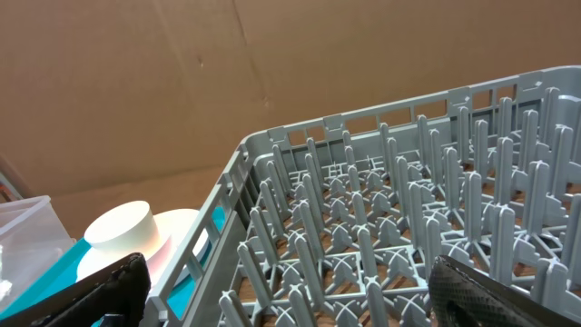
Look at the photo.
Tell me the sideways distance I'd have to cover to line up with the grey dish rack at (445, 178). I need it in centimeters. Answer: Right 18.0 cm
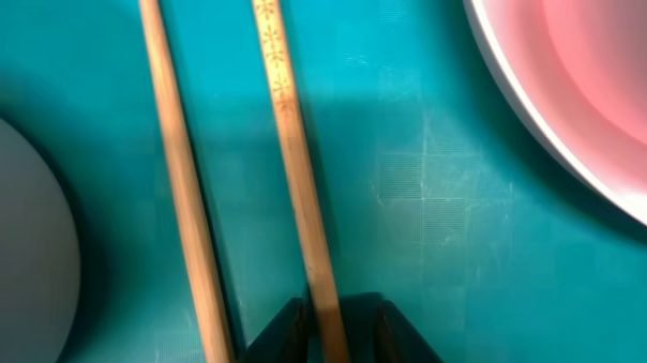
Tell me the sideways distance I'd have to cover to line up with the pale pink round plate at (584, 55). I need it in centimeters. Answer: Right 6.8 cm
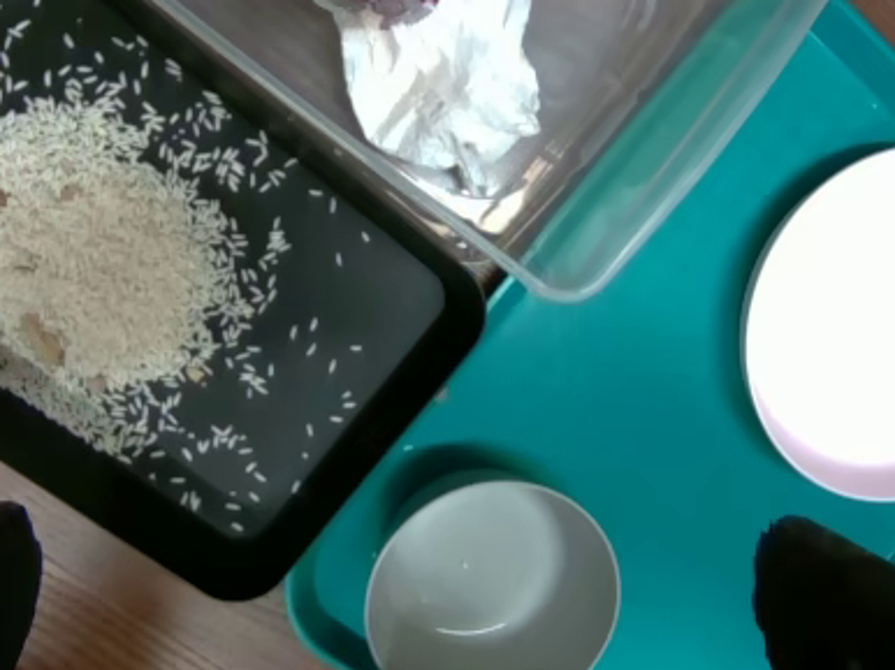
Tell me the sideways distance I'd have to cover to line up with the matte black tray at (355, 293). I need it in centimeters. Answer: Left 2.2 cm
